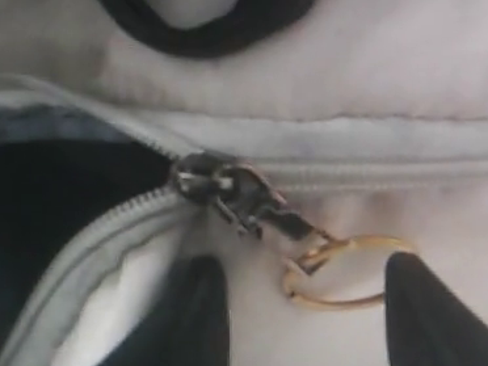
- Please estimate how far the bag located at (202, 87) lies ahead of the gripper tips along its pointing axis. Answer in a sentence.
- To be level with the bag, the gripper must still advance 32 mm.
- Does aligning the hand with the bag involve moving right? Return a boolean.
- False
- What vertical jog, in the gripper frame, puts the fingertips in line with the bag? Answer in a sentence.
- In the tool frame, the up-or-down offset from the tool line to the bag is 35 mm up.
